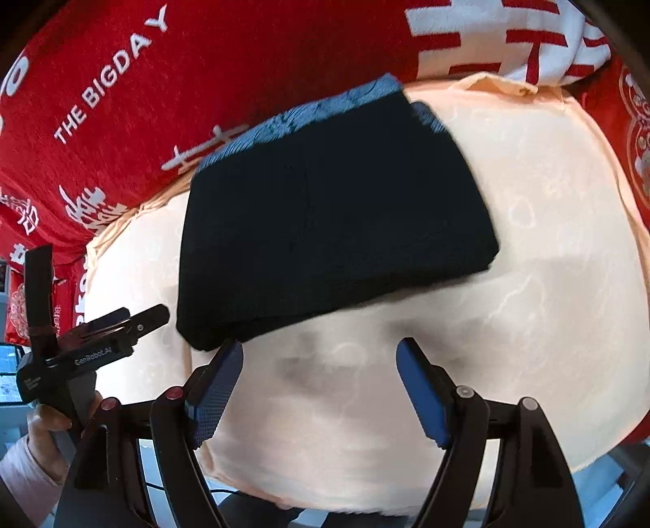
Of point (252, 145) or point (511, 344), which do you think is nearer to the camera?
point (511, 344)

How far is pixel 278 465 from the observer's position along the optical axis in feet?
0.717

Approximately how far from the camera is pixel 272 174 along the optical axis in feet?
0.680

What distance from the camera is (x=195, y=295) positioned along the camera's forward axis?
0.214 m

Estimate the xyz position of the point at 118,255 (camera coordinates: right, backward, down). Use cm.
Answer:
(-45.6, -42.2, -4.4)

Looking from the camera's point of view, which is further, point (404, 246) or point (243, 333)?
point (243, 333)

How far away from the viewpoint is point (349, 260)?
17.9 centimetres

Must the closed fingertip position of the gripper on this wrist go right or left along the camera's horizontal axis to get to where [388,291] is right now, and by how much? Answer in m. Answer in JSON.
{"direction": "right", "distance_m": 0.049}

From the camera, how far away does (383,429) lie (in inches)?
7.30

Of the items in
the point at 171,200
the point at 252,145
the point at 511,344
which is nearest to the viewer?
the point at 511,344

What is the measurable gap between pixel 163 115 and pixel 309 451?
427mm

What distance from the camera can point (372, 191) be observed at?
7.12 inches

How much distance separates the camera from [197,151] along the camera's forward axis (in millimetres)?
276

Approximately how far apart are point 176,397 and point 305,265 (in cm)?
13.2

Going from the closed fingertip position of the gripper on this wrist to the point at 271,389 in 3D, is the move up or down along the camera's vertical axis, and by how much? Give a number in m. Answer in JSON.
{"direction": "down", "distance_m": 0.081}

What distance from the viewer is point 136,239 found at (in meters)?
0.400

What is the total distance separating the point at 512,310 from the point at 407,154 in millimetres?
156

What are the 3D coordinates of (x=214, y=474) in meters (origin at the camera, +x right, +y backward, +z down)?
(-0.160, -0.258, 0.298)

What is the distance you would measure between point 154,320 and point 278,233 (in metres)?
0.141

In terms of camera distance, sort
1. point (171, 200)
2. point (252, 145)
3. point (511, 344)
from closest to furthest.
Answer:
point (511, 344)
point (252, 145)
point (171, 200)

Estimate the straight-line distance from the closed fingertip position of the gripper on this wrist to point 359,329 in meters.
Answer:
0.087

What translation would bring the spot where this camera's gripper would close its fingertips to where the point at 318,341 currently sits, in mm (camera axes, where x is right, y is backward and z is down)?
(-4, -93, 24)

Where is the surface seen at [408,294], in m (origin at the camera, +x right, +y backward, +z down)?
(0.072, -0.200, 0.016)

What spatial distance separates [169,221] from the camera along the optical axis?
36.8 centimetres

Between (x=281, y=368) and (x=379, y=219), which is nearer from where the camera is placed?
(x=379, y=219)

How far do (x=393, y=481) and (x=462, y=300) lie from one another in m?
0.183

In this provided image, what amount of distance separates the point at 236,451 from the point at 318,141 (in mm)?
357
